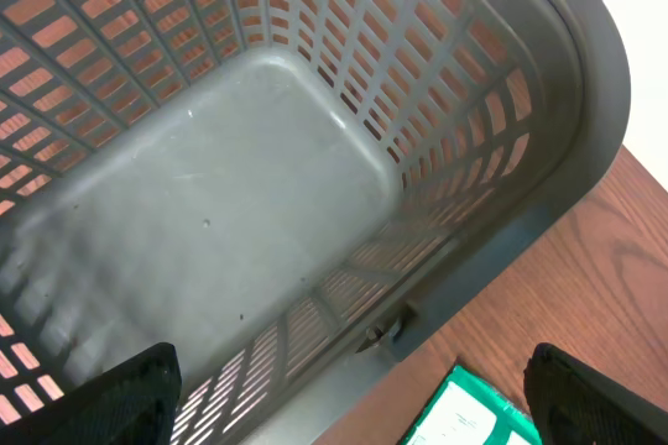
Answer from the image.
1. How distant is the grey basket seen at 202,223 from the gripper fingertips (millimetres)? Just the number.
343
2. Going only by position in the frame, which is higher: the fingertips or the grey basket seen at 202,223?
the grey basket seen at 202,223
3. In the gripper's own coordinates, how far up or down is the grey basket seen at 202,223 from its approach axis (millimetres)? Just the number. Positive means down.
105
